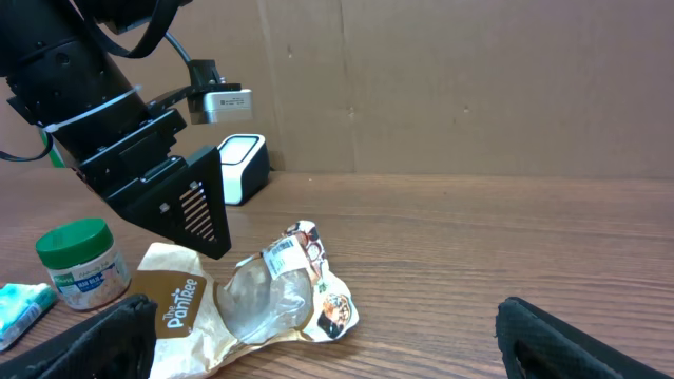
Tell me the distance from the viewpoint to the surface at (x=642, y=323).
(A) 60cm
(B) 29cm
B
Tell me the distance from the viewpoint to the surface at (x=129, y=244).
(A) 50cm
(B) 24cm
A
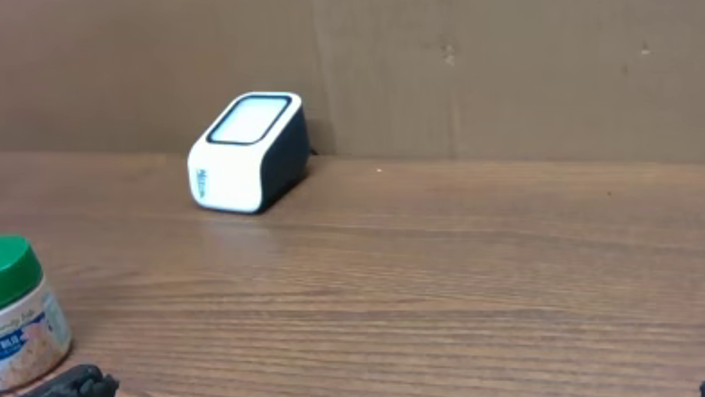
Tell me the distance from the viewpoint to the surface at (x=453, y=183).
(A) 59cm
(B) 98cm
A
Tell me the distance from the viewpoint to the surface at (x=507, y=345).
(A) 57cm
(B) 37cm
B
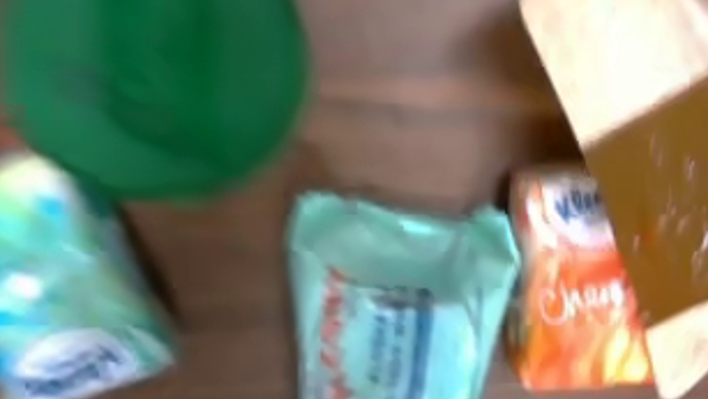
Tell me the distance from the viewpoint to the surface at (x=637, y=139).
(A) 33cm
(B) 20cm
(C) 91cm
(D) 55cm
B
Tell me the distance from the viewpoint to the surface at (x=639, y=273).
(A) 6cm
(B) 21cm
(C) 12cm
B
